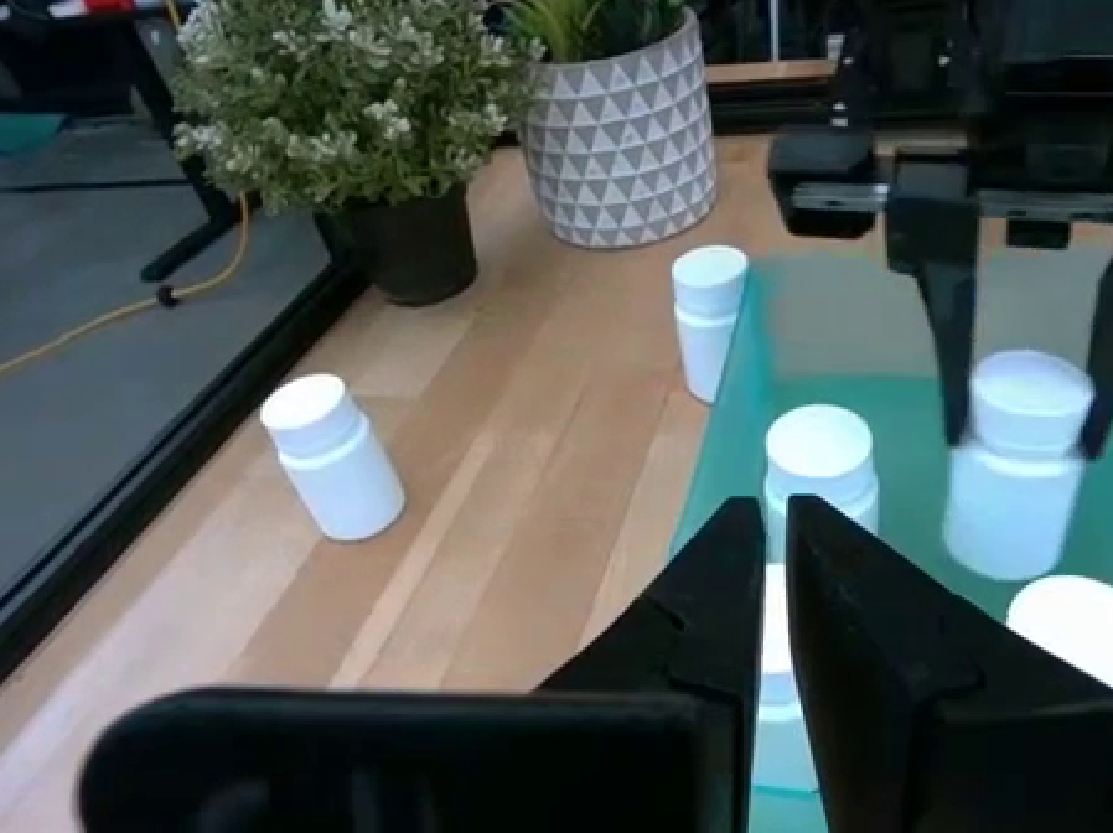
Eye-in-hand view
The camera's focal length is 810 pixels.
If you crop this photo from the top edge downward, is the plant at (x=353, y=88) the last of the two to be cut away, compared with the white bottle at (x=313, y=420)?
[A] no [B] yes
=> A
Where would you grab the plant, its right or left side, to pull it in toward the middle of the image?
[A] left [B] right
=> B
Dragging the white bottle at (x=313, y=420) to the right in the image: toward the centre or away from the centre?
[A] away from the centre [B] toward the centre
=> B
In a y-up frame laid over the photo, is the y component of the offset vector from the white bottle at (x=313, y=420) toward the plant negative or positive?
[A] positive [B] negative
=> A
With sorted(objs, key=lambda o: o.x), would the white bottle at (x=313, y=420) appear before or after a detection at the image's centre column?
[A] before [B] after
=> A
